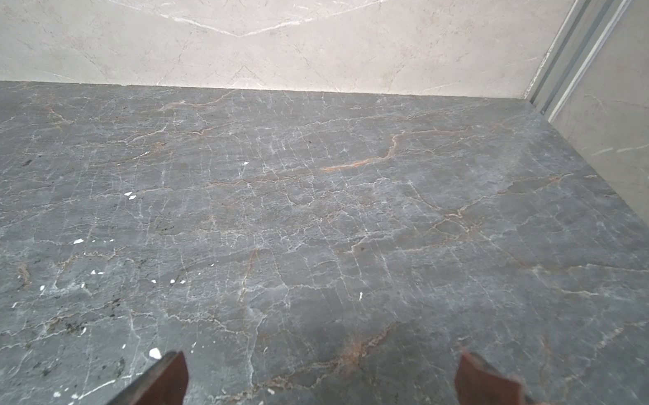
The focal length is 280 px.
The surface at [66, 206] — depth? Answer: about 244mm
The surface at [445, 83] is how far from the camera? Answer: about 411mm
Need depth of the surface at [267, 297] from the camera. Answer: about 190mm
